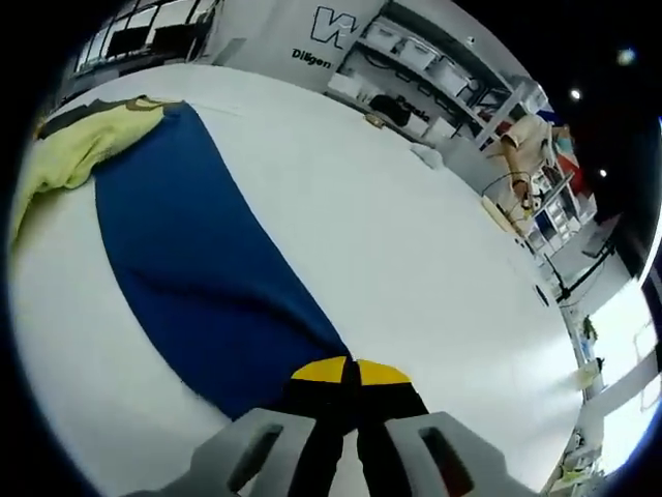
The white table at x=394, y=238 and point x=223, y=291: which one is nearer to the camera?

point x=223, y=291

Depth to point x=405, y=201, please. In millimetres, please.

323 millimetres

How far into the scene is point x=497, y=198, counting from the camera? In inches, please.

39.6 inches

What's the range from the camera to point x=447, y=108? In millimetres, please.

1904 millimetres

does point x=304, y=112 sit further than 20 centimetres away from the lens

yes

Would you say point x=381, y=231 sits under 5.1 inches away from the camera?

no

